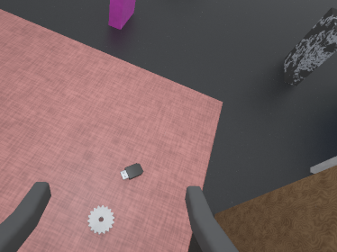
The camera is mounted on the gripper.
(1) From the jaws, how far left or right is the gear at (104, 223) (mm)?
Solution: left: 50 millimeters
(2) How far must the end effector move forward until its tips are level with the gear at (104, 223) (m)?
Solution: approx. 0.161 meters
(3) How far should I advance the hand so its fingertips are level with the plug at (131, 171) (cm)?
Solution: approx. 24.5 centimeters
